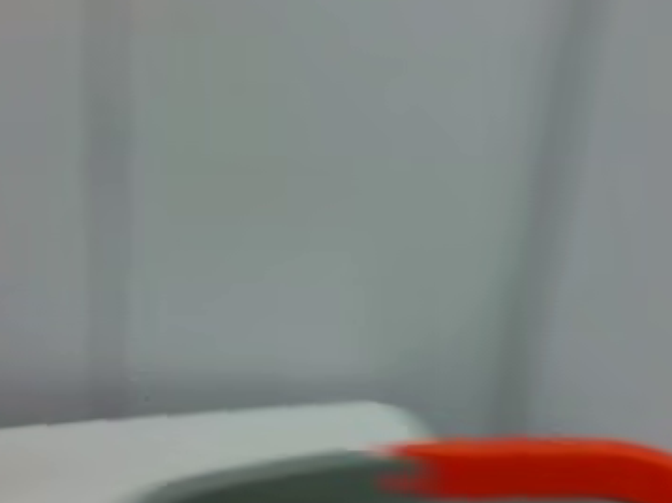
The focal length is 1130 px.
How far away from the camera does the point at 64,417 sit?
76.5 centimetres

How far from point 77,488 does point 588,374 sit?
342 mm

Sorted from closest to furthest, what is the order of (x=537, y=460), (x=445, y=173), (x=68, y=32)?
(x=537, y=460)
(x=68, y=32)
(x=445, y=173)

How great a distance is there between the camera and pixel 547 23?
2.387 ft

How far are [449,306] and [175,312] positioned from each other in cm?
19.7

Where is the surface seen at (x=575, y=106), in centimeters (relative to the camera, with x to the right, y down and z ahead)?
(15.5, -9.4, 74.4)

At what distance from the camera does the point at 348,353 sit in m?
0.807

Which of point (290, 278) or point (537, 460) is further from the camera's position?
point (290, 278)

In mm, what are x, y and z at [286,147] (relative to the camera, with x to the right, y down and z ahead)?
(-32, -66, 719)

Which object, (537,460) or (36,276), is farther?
(36,276)

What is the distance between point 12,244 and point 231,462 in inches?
7.63

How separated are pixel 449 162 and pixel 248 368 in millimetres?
199

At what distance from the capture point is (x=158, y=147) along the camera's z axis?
27.27 inches

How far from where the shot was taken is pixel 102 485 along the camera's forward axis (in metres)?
0.685

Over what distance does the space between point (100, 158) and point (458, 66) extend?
23.3cm

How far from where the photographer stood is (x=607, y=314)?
74.7 cm

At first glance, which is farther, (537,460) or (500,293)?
(500,293)

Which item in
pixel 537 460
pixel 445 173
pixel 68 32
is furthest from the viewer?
pixel 445 173

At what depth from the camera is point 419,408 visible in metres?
0.846

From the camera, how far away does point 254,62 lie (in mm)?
686

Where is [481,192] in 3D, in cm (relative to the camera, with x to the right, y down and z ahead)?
(9.9, -4.0, 77.6)

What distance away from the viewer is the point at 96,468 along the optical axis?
2.294 feet

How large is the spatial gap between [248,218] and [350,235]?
0.073 metres
